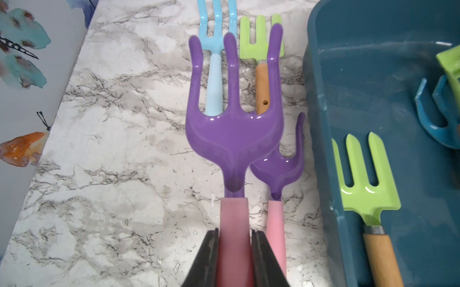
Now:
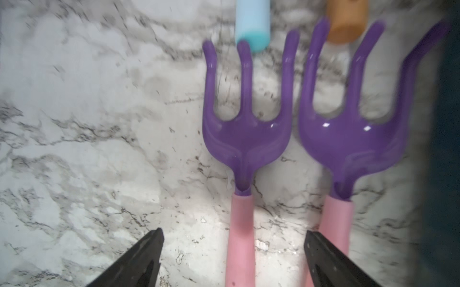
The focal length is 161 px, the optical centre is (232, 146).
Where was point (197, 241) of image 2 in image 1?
[190, 250]
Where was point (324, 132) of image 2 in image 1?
[265, 164]
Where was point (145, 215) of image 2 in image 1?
[151, 235]
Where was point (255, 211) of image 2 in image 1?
hidden
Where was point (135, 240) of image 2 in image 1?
[140, 258]
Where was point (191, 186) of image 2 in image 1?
[187, 208]
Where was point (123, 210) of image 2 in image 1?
[133, 234]
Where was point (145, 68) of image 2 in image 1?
[159, 134]
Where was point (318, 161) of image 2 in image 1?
[264, 182]
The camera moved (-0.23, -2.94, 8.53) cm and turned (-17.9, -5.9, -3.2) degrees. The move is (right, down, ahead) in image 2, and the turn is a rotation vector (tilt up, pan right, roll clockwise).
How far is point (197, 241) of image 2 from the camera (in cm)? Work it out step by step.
Same point in image 1: (190, 250)
Lens distortion: small, but non-square pixels can throw off triangulation
Depth ≈ 14.4 cm
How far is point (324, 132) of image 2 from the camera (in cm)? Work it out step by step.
Same point in image 1: (265, 164)
Lens distortion: small
Corrected for the turn = (265, 164) rotated by (17.9, 5.9, 3.2) degrees = (284, 115)
Disparity in x = 284 - 324 = -40 px
Pixels from centre = 284 - 232 = 52 px
Depth = (focal length × move right - pixels from centre × move ahead) / disparity = (161 × (-0.23) - 52 × 8.53) / (-40) = (-37.03 - 443.56) / (-40) = -480.59 / (-40) = 12.0 cm
